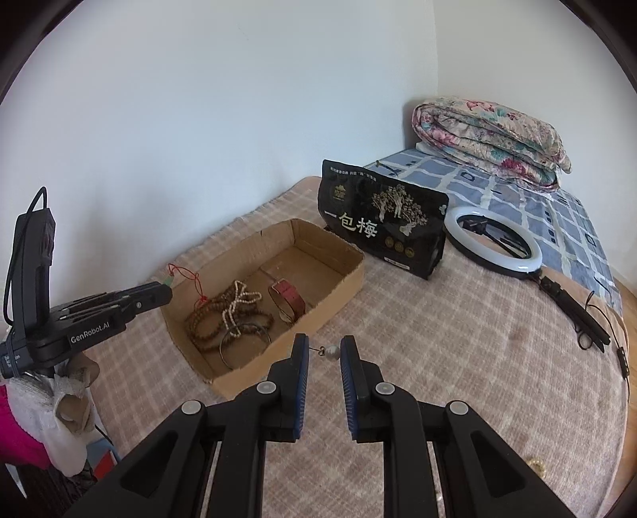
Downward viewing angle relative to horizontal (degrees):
40
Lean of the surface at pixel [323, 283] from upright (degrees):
89
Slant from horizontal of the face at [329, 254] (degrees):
81
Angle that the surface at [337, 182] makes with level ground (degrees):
76
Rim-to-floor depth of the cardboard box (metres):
0.058
